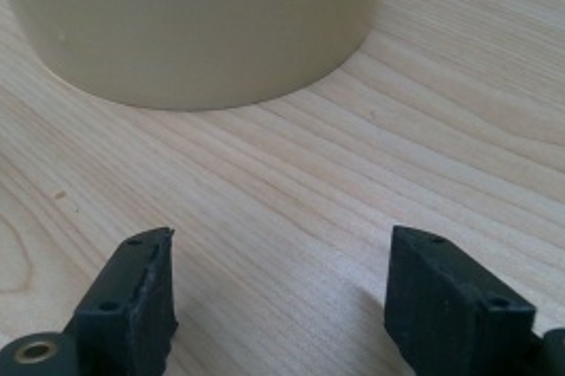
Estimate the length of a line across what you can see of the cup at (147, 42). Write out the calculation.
Physical size ≈ 10.7 cm
Edges: (30, 42), (360, 42)
Size in pixels = 360 - 30 = 330 px
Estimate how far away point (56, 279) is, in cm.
11.4
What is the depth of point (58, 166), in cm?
13.3
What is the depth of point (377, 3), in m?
0.156
